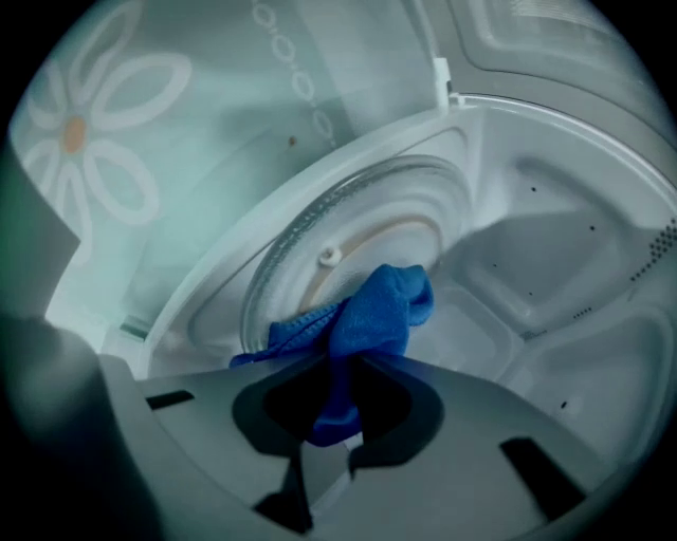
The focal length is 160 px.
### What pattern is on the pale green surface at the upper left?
It has a white outlined flower with an orange centre and a chain of small white ovals.

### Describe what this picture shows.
A gripper holds a blue cloth inside what looks like a white microwave with a round glass turntable, next to a pale surface with a flower design.

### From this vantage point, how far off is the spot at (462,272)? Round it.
22 centimetres

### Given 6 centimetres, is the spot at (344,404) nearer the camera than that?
No

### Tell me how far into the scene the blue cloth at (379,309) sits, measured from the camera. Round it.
10 centimetres

